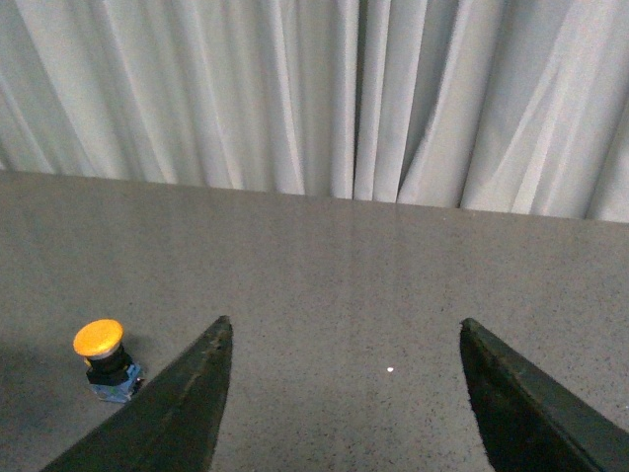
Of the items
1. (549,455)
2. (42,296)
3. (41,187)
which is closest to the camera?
(549,455)

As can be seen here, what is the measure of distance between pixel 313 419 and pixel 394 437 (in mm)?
67

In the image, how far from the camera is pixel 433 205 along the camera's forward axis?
0.658 meters

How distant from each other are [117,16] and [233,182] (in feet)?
1.013

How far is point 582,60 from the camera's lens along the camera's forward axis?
472mm

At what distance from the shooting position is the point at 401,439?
12.17 inches

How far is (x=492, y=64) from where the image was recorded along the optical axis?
517mm

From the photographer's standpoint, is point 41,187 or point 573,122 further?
point 41,187

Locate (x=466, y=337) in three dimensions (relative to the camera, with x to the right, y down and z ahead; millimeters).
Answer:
(37, 24, 94)

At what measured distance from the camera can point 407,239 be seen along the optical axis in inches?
22.20

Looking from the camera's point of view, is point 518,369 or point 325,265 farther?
point 325,265

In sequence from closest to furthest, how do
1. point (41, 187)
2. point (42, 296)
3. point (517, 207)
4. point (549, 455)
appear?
1. point (549, 455)
2. point (42, 296)
3. point (517, 207)
4. point (41, 187)

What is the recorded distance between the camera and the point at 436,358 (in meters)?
0.377

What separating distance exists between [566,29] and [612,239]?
292 millimetres

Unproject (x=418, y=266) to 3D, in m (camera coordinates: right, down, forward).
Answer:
(0.134, 0.039, 0.507)

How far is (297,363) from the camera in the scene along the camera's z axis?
0.377 metres

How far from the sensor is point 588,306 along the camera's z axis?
16.99 inches

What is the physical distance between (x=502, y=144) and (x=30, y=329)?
629 millimetres

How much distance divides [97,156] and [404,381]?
708mm

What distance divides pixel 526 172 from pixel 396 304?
0.294m

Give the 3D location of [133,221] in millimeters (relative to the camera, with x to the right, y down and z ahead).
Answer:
(-291, -23, 631)

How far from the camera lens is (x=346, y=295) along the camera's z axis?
462 millimetres
